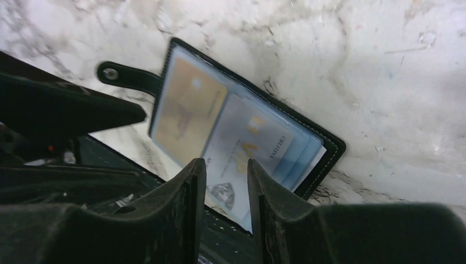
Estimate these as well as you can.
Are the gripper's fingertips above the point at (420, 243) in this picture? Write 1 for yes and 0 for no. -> 1.
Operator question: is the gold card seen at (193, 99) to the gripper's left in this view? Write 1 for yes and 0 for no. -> 1
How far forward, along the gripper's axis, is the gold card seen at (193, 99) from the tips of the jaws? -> 6.2 cm.
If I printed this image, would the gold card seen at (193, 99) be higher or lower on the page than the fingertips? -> Higher.
